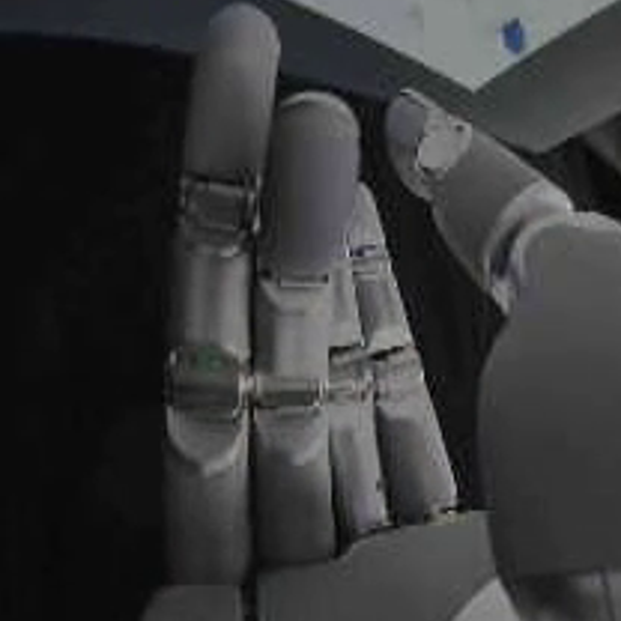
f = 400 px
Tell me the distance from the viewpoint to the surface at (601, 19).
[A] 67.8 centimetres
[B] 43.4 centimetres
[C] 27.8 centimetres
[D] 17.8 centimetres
C

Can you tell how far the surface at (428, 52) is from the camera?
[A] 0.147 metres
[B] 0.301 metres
B

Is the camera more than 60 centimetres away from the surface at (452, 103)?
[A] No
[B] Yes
A

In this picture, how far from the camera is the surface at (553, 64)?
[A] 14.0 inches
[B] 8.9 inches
A

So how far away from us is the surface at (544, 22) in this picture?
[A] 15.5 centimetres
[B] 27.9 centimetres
B

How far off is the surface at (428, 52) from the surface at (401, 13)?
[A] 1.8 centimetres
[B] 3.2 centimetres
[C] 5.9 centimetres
C

